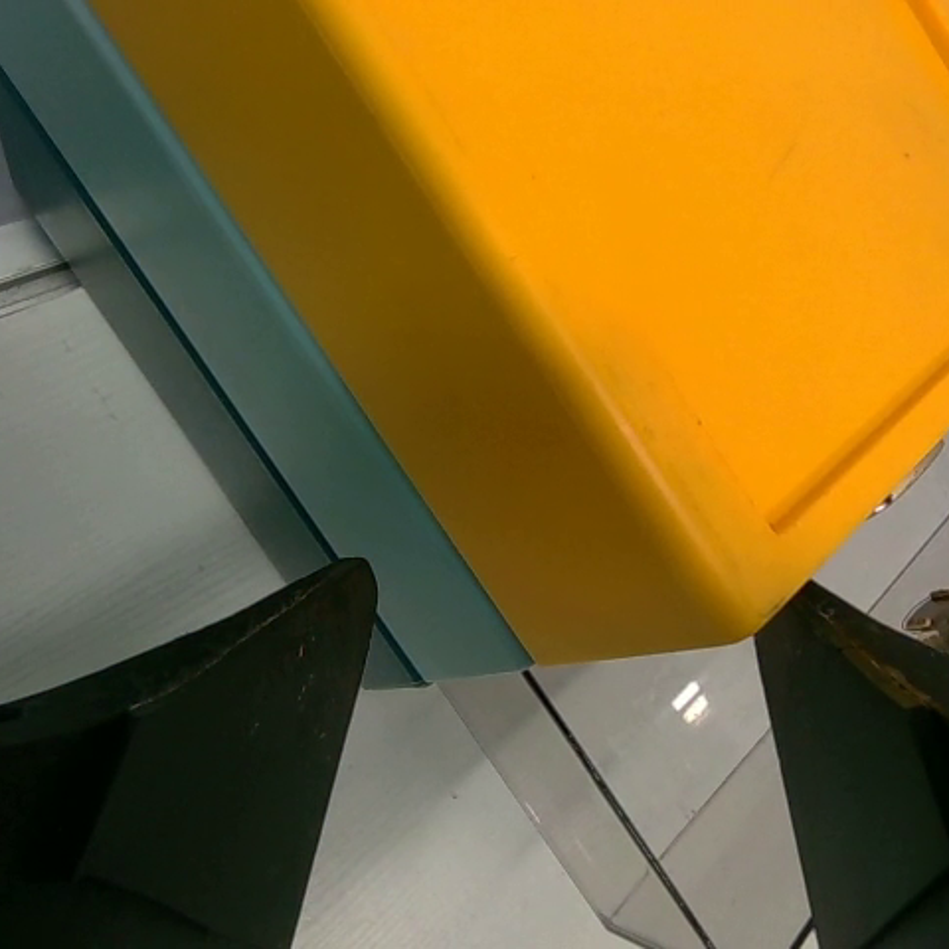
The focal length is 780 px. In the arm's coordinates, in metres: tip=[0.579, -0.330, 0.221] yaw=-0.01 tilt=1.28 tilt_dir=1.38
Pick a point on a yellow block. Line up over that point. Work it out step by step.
Yellow block: at (659, 297)
Spot straight below the gripper: (561, 575)
Error right in the image ~ -0.007 m, ignoring height (the point only appears right of the landing spot because of the viewpoint)
Error up in the image ~ 0.035 m
Image right, in the arm's axes = (cos(yaw), sin(yaw)) = (cos(-0.01), sin(-0.01)) = (1.000, -0.010)
Image up, in the arm's axes = (-sin(yaw), cos(yaw)) = (0.010, 1.000)
Move = error right * image right + error up * image up = -0.007 * (1.000, -0.010) + 0.035 * (0.010, 1.000) = (-0.007, 0.035) m
New position = tip + move = (0.579, -0.330) + (-0.007, 0.035) = (0.572, -0.295) m
Distance to move = sqrt((-0.007)**2 + 0.035**2) = 0.036 m
Already lined up (within 0.02 m)? 0.036 >= 0.02, so no
